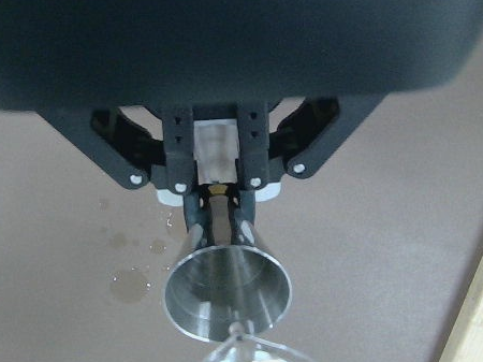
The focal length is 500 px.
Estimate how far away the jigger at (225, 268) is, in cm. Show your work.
Physical size ≈ 4.4 cm
Edge pixels: (173, 268), (282, 268)
Size in the image = 282 − 173 = 109 px
Depth = focal length × physical size ÷ size in the image = 500 × 4.4 ÷ 109 = 20.2 cm
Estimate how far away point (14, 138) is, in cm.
36.7
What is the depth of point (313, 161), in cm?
21.3
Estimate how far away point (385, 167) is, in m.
0.39
